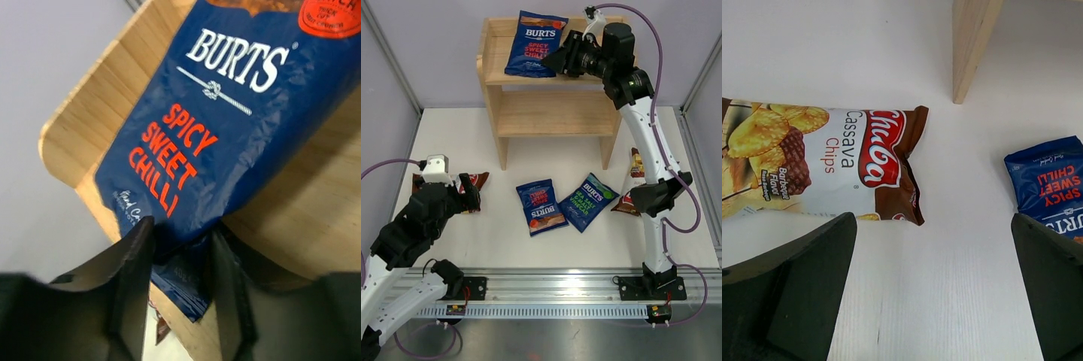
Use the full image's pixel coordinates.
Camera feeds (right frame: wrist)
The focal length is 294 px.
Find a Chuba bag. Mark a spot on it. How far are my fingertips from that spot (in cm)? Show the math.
Where the fingertips would meet: at (936, 221), depth ≈ 14.9 cm
Chuba bag: at (811, 161), depth ≈ 31.2 cm
Forward = object depth − fingertip depth = 31.2 − 14.9 = 16.3 cm
Right of the fingertips ≈ -13.5 cm
Down from the fingertips ≈ -4.3 cm
Straight-line distance = √(forward² + right² + down²) = √(16.3² + (-13.5)² + (-4.3)²) = 21.6 cm
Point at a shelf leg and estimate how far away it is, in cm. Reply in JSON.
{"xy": [972, 44], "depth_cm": 33.9}
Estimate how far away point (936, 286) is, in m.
0.38
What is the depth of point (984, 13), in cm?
29.4
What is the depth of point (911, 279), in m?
0.38
